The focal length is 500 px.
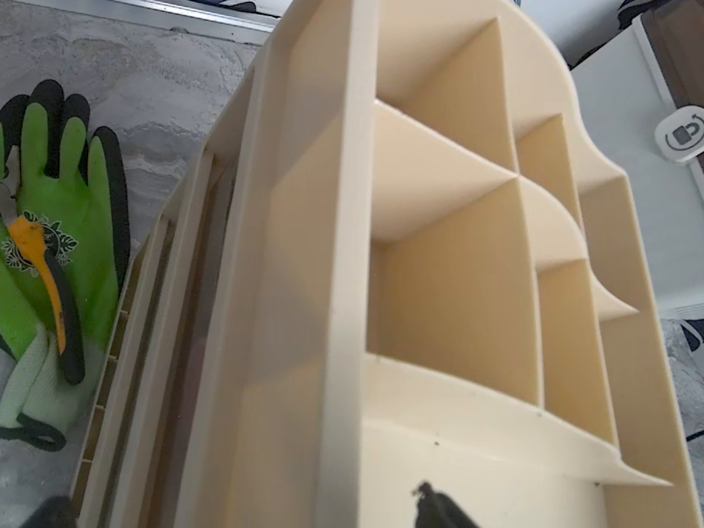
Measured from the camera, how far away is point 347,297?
0.091 meters

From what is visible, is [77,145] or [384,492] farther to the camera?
[77,145]

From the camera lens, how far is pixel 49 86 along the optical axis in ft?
1.069

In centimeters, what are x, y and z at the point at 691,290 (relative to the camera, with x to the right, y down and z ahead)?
(34.6, 2.4, 61.0)

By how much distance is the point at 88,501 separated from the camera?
200mm

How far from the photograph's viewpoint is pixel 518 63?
0.632 feet

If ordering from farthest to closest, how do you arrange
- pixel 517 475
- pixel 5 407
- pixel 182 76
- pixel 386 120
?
pixel 182 76, pixel 5 407, pixel 517 475, pixel 386 120

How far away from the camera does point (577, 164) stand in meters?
0.228

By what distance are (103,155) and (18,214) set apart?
0.071m

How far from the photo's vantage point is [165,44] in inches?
16.36

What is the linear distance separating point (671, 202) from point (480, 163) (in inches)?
21.98

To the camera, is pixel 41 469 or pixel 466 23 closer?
pixel 466 23

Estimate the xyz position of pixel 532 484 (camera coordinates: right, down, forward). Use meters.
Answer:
(0.055, 0.066, 0.178)

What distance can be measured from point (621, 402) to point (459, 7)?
0.472 ft

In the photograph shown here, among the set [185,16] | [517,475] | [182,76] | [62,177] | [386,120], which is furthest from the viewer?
[185,16]

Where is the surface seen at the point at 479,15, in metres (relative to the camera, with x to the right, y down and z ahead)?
(0.041, -0.078, 0.175)

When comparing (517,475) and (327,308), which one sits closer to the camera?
(327,308)

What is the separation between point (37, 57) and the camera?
342 mm

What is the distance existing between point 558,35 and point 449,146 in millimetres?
689

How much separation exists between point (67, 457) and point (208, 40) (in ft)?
1.159

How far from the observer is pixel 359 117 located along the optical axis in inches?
4.25

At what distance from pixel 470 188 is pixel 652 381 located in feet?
0.333

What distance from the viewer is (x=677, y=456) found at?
7.58 inches
